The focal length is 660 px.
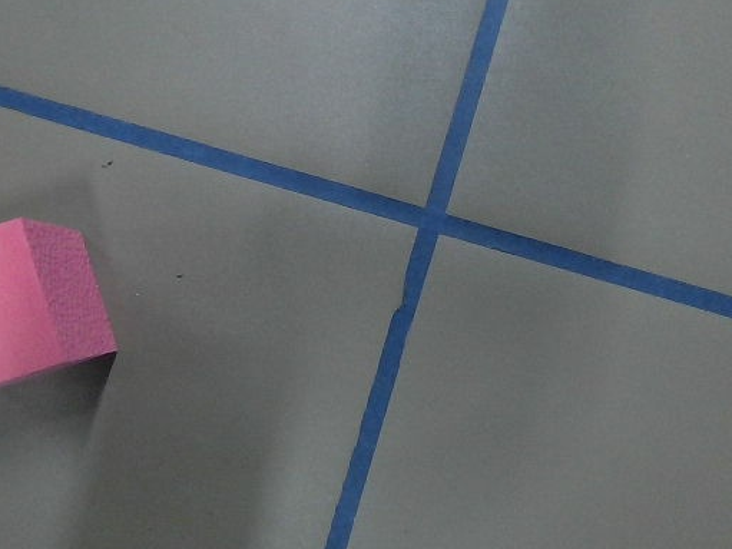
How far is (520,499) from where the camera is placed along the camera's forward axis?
0.316m

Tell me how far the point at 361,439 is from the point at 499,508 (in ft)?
0.237

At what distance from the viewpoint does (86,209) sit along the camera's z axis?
314mm

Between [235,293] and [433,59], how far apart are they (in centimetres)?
14.7

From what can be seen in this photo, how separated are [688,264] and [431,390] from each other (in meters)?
0.135

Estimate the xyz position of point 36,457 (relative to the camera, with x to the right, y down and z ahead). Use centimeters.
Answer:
(-15.8, 8.8, 30.9)

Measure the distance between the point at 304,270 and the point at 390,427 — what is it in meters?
0.086

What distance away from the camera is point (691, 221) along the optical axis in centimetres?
32.3

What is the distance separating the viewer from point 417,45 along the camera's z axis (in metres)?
0.322

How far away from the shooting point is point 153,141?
0.316 metres

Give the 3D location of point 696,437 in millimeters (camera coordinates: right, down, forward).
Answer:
(156, 77, 319)

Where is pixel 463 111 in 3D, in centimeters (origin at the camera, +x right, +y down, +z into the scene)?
(4.6, -7.8, 32.1)

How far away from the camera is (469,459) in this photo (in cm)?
31.6

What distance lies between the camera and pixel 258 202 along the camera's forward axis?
1.040 ft

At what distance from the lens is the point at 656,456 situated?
318 millimetres

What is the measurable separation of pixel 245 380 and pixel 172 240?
0.076m

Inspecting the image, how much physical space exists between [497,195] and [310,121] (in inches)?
3.81

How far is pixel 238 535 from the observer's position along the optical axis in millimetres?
311
